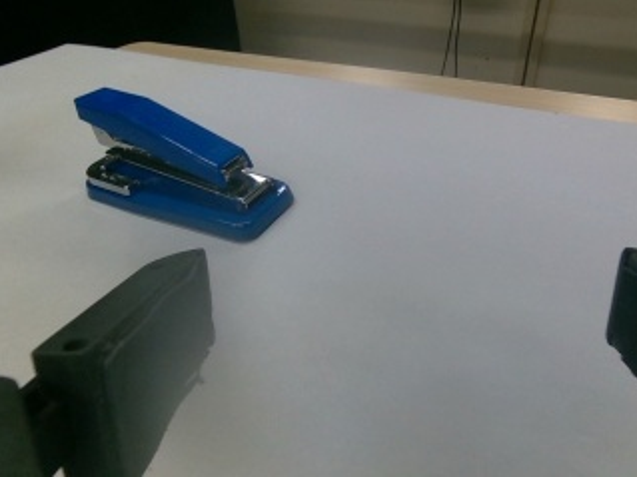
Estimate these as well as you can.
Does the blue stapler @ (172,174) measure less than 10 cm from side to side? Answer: yep
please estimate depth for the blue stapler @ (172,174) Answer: ~24.9 cm
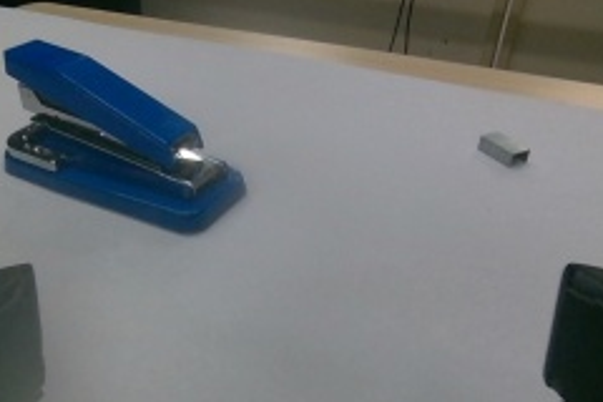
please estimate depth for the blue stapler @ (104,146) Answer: ~27.0 cm
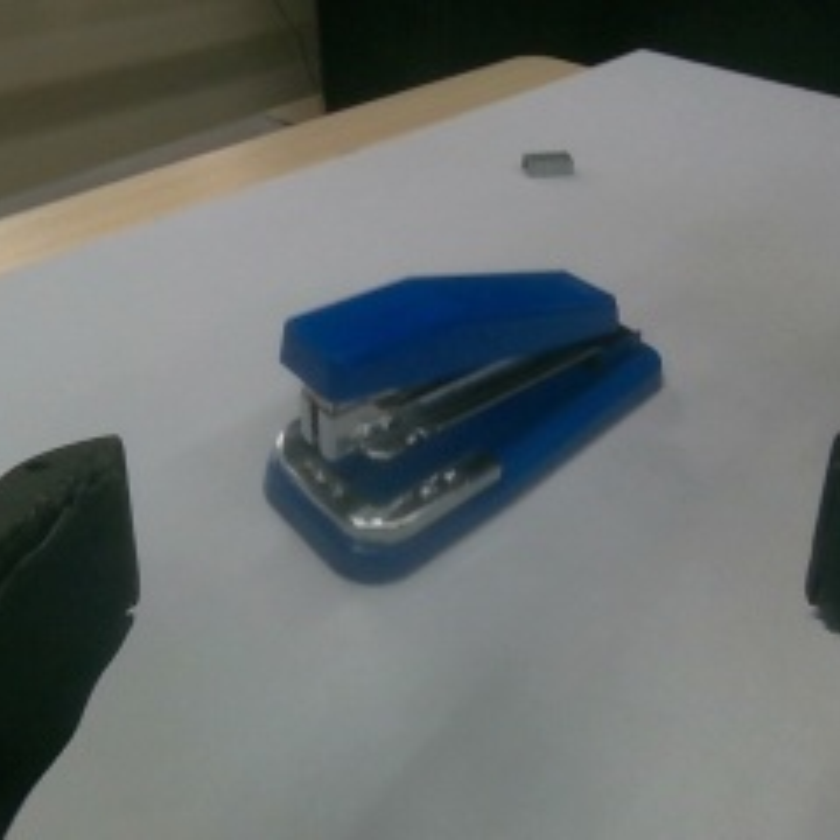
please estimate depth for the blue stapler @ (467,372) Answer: ~21.4 cm
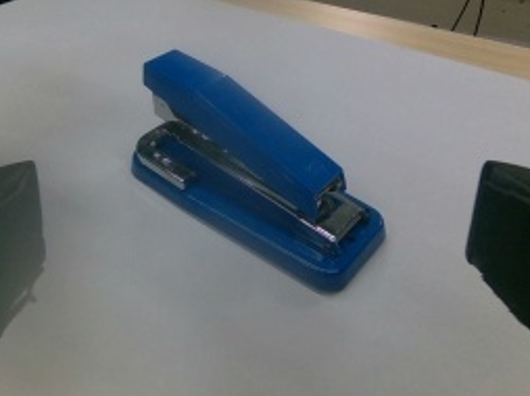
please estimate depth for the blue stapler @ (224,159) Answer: ~22.1 cm
